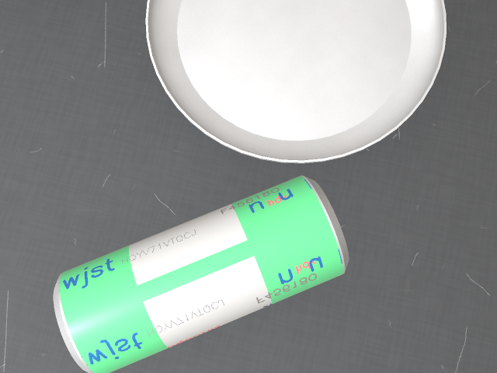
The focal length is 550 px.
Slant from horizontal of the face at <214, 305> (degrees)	40°
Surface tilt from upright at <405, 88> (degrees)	68°
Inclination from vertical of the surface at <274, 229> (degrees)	81°
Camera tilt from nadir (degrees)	12°
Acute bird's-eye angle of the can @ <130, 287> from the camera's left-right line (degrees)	22°
